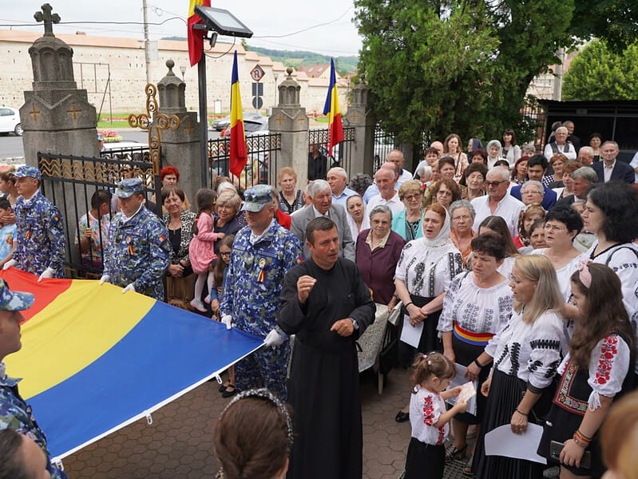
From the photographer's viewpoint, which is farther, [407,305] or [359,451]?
[407,305]

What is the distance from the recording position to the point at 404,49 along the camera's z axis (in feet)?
42.3

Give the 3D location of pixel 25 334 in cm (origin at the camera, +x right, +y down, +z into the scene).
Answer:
(-226, 73, 427)

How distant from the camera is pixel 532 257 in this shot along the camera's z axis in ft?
11.4

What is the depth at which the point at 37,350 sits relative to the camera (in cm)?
411

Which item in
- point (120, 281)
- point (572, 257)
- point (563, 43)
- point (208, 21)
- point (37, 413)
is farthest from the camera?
point (563, 43)

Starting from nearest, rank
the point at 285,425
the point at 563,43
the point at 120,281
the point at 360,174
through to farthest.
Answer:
the point at 285,425
the point at 120,281
the point at 360,174
the point at 563,43

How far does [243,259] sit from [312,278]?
0.99 m

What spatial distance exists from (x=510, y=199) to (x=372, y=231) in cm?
179

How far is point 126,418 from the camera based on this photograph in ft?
11.1

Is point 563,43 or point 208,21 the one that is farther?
point 563,43

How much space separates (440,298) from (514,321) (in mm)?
1048

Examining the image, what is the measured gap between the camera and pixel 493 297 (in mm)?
4004

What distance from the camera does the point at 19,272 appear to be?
5.34m

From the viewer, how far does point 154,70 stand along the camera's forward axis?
207 ft

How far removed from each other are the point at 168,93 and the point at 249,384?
5214mm

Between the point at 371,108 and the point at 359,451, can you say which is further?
the point at 371,108

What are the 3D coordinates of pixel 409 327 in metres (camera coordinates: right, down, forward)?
(0.79, 0.77, 4.85)

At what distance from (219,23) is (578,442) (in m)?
5.39

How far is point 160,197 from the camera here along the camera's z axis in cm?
550

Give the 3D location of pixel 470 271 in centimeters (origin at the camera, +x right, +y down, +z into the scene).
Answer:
(121, 25, 444)

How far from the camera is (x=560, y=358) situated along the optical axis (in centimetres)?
343

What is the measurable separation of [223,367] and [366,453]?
151 cm
